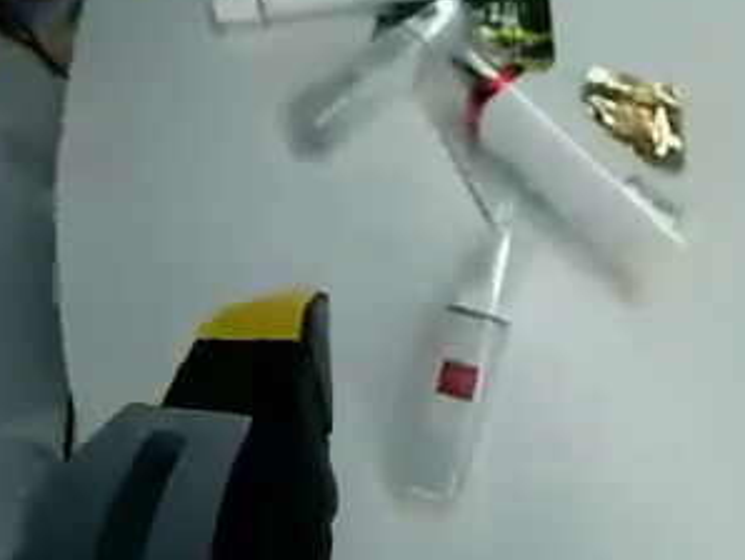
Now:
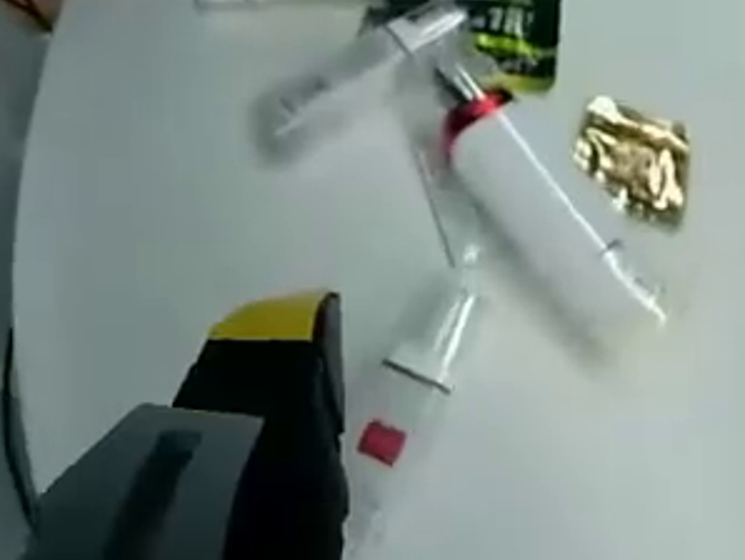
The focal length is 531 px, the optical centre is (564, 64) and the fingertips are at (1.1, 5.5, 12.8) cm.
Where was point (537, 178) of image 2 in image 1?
[555, 139]
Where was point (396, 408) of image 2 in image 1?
[464, 346]
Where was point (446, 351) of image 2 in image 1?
[494, 293]
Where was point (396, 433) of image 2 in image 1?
[468, 369]
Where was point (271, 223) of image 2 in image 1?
[312, 206]
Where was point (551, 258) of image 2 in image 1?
[577, 205]
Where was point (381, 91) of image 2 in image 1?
[405, 79]
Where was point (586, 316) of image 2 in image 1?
[612, 249]
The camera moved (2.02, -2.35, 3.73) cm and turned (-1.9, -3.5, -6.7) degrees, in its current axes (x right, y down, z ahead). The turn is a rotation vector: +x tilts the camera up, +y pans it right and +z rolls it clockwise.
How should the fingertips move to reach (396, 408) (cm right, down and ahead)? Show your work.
Same point in image 1: (464, 346)
Lens distortion: too large to triangulate
Depth ≈ 15.5 cm
Right of the camera ≈ -6.1 cm
Down from the camera ≈ 12.4 cm
Offset = (right, down, depth) - fingertips = (-6.1, 12.4, 15.5) - (1.1, 5.5, 12.8) = (-7.2, 6.9, 2.7) cm
If I closed now, would that point be between the fingertips? no
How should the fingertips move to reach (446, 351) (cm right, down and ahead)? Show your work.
Same point in image 1: (494, 293)
Lens distortion: too large to triangulate
Depth ≈ 17.9 cm
Right of the camera ≈ -4.6 cm
Down from the camera ≈ 11.0 cm
Offset = (right, down, depth) - fingertips = (-4.6, 11.0, 17.9) - (1.1, 5.5, 12.8) = (-5.7, 5.5, 5.1) cm
If I closed now, would that point be between the fingertips? no
